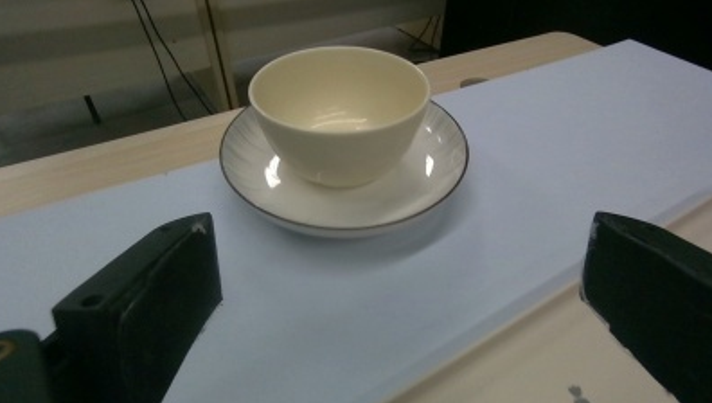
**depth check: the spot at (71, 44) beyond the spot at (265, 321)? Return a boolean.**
True

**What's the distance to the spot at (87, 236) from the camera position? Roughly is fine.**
253 millimetres.

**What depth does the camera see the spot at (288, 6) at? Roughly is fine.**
1361 millimetres.

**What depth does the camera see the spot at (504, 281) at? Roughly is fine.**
237 millimetres.

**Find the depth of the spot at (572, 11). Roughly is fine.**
871 millimetres.

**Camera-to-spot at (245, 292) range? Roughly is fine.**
227 millimetres.

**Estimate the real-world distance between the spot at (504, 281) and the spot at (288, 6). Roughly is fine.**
1382 millimetres.

